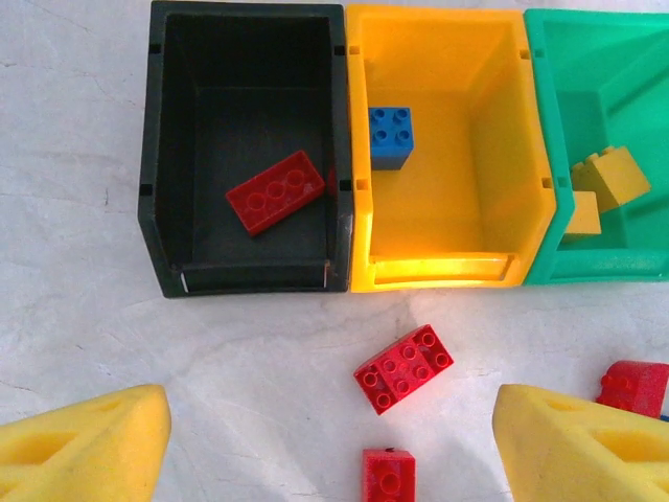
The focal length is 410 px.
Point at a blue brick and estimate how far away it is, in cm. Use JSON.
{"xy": [390, 137], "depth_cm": 28.6}
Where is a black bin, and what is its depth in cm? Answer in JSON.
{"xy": [167, 157], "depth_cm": 24.9}
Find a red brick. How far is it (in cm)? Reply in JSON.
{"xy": [276, 191], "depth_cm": 29.5}
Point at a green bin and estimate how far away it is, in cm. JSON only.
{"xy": [544, 126], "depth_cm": 25.5}
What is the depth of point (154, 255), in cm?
24.2
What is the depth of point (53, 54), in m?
0.324
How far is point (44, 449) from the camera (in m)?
0.071
